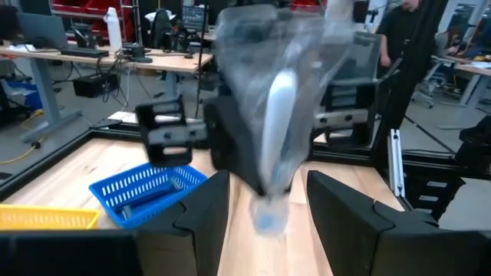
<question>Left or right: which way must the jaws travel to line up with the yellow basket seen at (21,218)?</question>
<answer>left</answer>
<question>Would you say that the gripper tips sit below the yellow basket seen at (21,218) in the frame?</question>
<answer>no</answer>
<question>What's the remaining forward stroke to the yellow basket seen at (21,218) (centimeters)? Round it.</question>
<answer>roughly 18 centimeters</answer>
